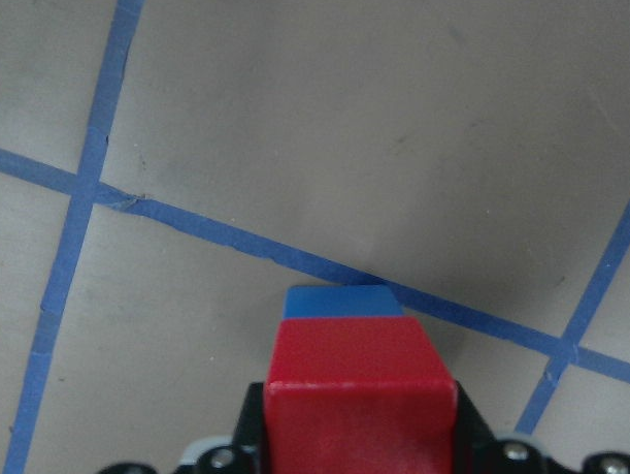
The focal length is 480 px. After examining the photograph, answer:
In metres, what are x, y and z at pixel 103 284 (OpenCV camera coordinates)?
(-0.096, 0.021, 0.218)

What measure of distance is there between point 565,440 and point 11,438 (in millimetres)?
276

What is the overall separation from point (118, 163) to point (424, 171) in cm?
13.2

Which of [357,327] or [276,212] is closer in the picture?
[357,327]

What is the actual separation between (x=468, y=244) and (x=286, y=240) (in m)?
0.082

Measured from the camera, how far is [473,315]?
0.224 metres

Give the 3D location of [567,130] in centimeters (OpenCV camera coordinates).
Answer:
(10.9, -4.6, 20.6)

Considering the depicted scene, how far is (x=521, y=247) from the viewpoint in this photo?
21.7cm

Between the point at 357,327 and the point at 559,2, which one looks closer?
the point at 357,327

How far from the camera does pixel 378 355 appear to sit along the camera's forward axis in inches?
5.64

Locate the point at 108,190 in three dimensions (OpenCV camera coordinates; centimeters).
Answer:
(-8.9, -2.0, 20.8)

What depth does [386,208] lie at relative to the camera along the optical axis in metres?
0.212

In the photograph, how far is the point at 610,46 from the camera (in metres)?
0.199

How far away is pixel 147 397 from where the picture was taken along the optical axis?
23.1cm

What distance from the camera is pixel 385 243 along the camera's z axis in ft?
0.708

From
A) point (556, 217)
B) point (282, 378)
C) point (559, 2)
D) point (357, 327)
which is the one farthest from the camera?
point (556, 217)

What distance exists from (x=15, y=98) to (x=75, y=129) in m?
0.027

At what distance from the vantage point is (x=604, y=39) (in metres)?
0.198

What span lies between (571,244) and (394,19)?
12.7cm

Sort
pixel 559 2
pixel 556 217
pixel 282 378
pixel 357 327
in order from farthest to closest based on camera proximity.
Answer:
pixel 556 217, pixel 559 2, pixel 357 327, pixel 282 378

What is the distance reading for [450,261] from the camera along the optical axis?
21.8 cm

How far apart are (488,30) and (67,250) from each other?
0.668 ft

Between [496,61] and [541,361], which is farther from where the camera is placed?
[541,361]
